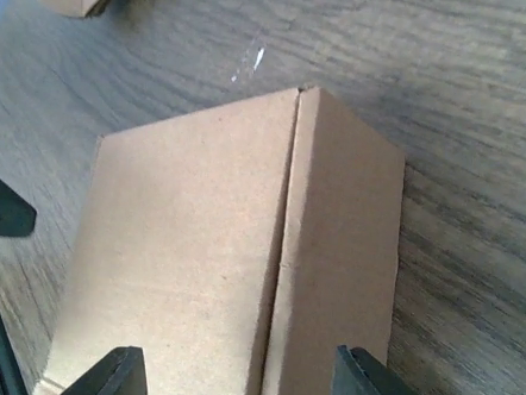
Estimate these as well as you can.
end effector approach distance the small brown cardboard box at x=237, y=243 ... 4.0 centimeters
